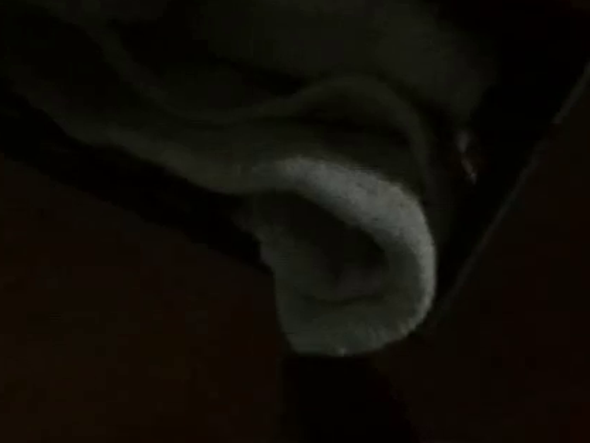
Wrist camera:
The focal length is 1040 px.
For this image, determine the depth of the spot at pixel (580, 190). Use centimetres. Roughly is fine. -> 37 centimetres
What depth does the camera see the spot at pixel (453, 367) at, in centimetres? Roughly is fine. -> 40 centimetres
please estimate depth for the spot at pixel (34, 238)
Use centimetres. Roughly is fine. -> 38 centimetres
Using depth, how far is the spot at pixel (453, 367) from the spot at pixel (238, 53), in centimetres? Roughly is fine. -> 19 centimetres
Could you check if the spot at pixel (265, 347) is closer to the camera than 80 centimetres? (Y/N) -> Y
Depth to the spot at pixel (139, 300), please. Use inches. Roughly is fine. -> 15 inches
